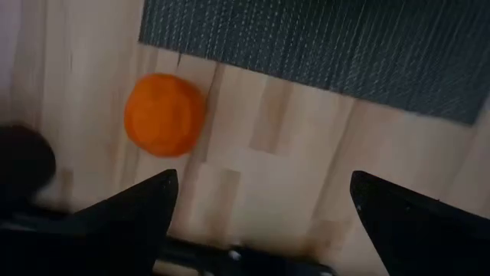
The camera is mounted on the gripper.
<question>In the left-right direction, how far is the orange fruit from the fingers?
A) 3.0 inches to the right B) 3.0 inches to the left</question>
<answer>B)</answer>
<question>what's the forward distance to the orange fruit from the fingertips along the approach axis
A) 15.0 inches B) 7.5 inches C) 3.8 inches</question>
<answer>C)</answer>
